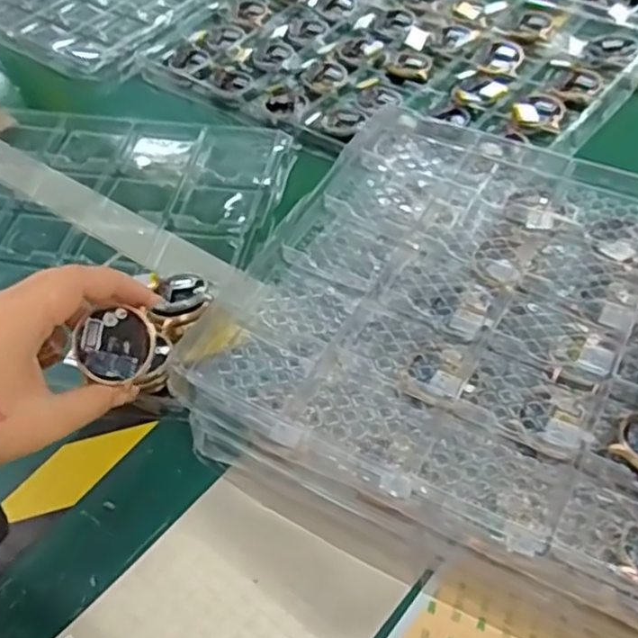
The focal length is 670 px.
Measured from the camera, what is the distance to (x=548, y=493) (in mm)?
350

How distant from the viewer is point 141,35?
783mm

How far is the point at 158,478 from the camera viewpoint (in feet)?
1.353

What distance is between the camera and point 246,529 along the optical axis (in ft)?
1.274

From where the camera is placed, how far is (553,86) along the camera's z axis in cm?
69.3

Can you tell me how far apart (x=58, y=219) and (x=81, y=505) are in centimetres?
28.0

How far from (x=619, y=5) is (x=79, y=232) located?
1.957ft

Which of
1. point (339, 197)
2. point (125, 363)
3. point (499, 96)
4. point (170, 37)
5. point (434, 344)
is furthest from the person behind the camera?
point (170, 37)

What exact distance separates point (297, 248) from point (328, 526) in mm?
185

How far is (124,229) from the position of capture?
0.558 meters

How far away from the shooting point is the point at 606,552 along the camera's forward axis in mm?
329

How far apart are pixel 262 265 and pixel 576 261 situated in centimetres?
21.1

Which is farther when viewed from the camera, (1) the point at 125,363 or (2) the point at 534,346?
(2) the point at 534,346

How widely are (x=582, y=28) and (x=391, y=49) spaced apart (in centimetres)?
18.7

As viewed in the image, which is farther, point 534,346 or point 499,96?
point 499,96

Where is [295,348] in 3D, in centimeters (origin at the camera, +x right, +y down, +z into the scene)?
(-1.7, 2.0, 40.6)

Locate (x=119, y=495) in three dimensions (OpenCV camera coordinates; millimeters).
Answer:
(-128, 113, 404)

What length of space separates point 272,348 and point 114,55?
0.516 meters

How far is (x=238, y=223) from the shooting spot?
559 mm

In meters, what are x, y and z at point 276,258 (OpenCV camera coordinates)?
(-0.031, -0.038, 0.451)

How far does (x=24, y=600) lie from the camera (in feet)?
1.175

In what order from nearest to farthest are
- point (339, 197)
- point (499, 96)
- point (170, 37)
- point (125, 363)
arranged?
point (125, 363), point (339, 197), point (499, 96), point (170, 37)
